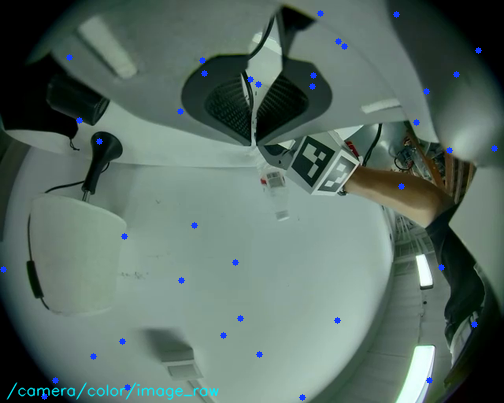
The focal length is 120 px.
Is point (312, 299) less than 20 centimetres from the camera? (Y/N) N.
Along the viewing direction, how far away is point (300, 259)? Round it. 41 centimetres.
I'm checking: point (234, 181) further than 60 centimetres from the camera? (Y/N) N.
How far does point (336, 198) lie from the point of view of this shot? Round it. 72 centimetres.
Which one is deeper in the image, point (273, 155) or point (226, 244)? Point (226, 244).
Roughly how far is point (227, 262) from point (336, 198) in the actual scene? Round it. 79 centimetres.
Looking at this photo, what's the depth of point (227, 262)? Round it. 30 centimetres.
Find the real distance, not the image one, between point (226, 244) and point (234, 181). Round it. 21 centimetres.
